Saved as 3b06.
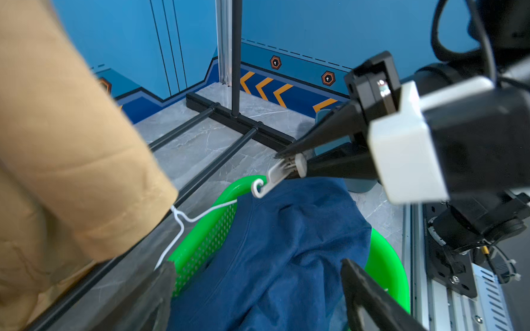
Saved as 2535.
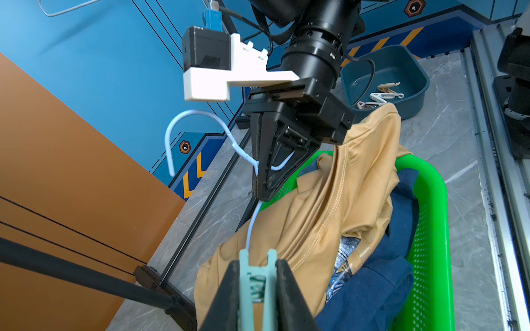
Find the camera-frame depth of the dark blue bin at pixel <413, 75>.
497 millimetres
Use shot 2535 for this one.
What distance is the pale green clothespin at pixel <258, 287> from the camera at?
96 millimetres
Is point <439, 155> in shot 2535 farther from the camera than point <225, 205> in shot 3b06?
yes
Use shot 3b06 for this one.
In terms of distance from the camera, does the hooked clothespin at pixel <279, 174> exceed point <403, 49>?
no
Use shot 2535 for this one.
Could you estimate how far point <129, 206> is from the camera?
561 millimetres
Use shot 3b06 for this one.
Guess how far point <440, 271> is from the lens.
368 millimetres
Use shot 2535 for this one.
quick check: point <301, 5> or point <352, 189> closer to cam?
point <301, 5>
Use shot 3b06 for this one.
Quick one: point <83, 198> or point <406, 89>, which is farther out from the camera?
point <406, 89>
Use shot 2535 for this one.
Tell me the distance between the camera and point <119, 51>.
527 millimetres
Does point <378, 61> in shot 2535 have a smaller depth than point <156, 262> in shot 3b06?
no
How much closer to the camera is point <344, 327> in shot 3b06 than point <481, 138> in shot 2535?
102 millimetres
